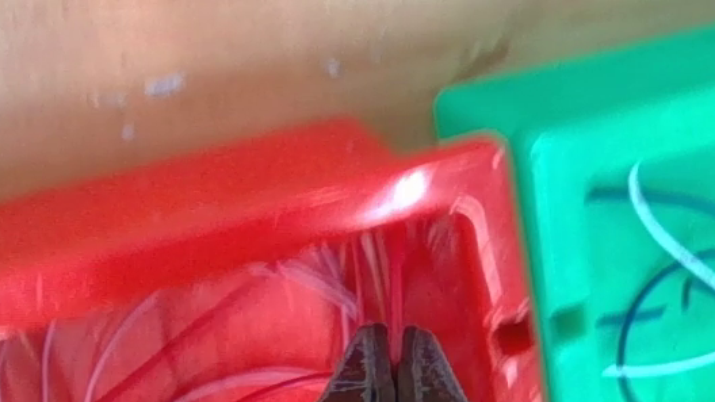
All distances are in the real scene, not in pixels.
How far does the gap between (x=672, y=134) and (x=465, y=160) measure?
1.40 inches

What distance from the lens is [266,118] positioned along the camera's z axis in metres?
0.209

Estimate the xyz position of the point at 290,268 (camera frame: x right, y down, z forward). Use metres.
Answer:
(-0.016, 0.017, 0.216)

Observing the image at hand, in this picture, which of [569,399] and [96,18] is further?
[96,18]

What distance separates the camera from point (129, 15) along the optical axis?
19.5 cm

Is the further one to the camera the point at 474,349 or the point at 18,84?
the point at 18,84

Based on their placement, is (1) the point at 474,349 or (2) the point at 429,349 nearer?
(2) the point at 429,349

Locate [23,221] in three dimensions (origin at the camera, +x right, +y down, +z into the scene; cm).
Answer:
(-6.8, 0.4, 18.2)

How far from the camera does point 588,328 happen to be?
0.150m

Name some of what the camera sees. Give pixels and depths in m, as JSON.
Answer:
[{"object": "glossy red plastic bin", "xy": [132, 257], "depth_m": 0.129}]

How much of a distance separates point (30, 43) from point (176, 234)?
85 mm

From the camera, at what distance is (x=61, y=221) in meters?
0.176

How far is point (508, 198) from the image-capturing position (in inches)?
5.53

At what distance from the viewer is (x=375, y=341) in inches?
5.41

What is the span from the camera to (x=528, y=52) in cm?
21.9

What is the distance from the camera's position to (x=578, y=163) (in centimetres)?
14.0

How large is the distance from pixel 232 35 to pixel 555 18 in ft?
0.261

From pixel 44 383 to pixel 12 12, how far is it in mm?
85
